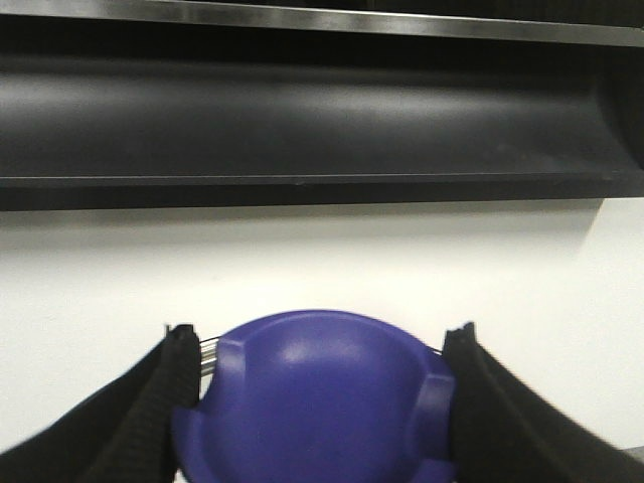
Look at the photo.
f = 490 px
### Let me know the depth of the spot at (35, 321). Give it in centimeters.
Around 39.9 centimeters.

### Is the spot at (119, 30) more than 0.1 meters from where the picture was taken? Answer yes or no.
Yes

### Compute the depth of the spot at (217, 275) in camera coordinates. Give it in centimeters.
Somewhere near 42.4 centimeters.

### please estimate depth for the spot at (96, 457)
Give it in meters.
It's roughly 0.065 meters from the lens.

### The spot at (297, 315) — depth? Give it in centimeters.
I'd estimate 12.6 centimeters.

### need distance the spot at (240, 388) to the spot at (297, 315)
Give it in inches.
My estimate is 0.9 inches.

